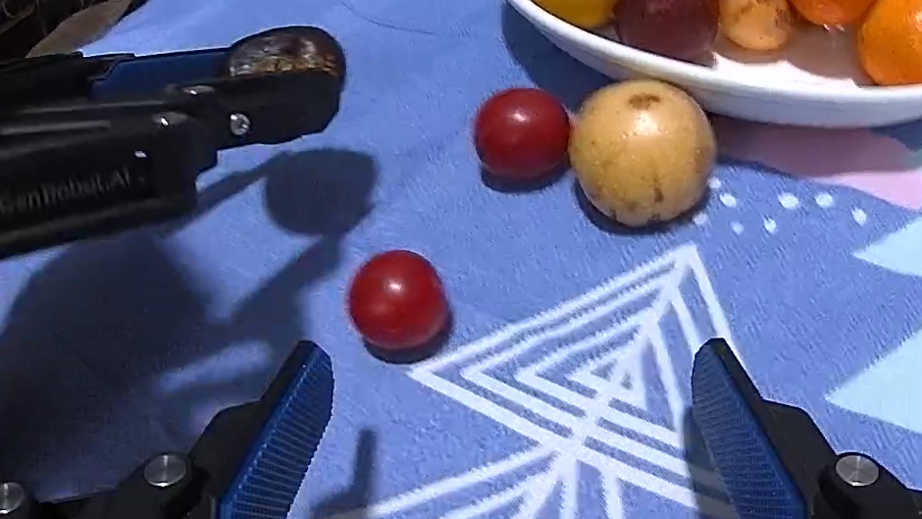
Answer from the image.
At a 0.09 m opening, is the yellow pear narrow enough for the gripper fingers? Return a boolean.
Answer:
True
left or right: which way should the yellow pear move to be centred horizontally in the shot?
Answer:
Left
